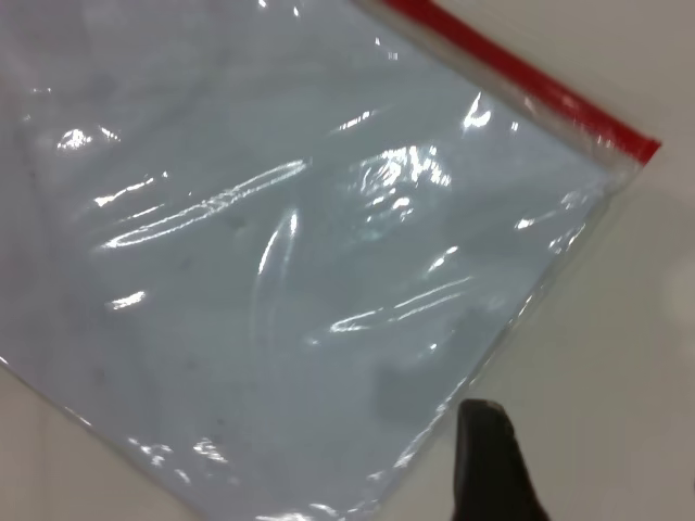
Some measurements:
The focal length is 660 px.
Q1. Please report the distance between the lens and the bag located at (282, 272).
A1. 29 centimetres

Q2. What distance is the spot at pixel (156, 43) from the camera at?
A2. 29 centimetres

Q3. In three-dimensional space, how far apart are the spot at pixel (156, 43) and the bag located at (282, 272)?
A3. 11 centimetres

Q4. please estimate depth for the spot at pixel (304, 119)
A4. 29 centimetres

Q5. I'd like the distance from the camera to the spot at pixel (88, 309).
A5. 30 centimetres

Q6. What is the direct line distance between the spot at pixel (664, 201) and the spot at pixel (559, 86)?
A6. 6 centimetres

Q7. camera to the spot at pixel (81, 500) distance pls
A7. 31 centimetres

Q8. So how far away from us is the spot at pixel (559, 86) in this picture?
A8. 27 centimetres

